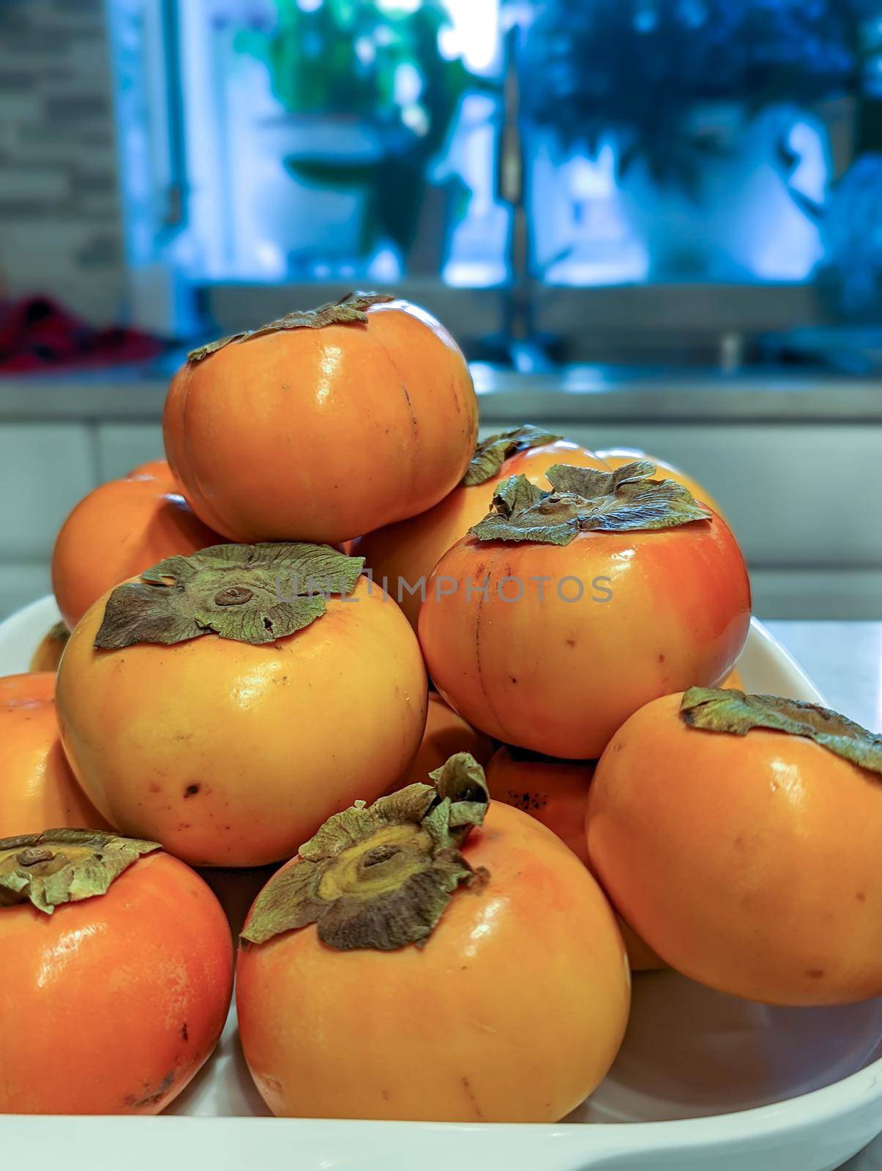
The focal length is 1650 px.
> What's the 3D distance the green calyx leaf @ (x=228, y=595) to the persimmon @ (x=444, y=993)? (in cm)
10.4cm
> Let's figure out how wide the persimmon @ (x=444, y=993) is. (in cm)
7.2cm
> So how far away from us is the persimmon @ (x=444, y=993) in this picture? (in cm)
29.6cm
